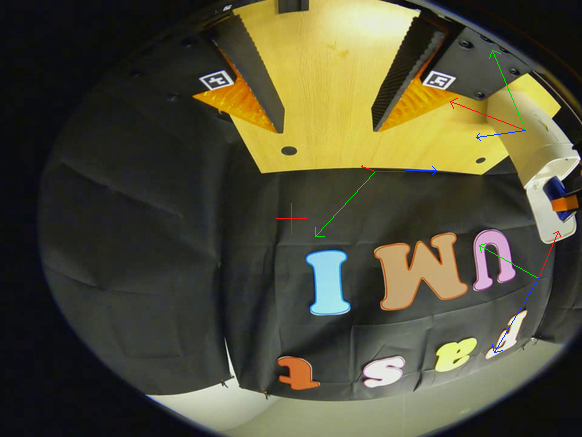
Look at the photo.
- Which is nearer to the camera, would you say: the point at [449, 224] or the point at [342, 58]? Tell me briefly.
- Pretty sure it's the point at [342, 58].
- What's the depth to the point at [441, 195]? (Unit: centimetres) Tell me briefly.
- Roughly 70.3 centimeters from the viewpoint.
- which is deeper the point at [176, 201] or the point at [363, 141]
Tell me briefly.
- That's the point at [176, 201].
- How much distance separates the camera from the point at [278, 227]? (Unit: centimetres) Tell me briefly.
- Around 88.9 centimeters.
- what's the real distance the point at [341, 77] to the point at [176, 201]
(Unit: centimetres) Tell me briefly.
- Straight line: 78.8 centimeters.
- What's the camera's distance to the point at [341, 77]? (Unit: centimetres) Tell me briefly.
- It's roughly 34.2 centimeters from the lens.
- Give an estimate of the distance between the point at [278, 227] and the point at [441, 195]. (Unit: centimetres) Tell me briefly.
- It's about 76.1 centimeters.
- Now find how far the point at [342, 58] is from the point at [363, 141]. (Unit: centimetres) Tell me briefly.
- Somewhere around 36.8 centimeters.
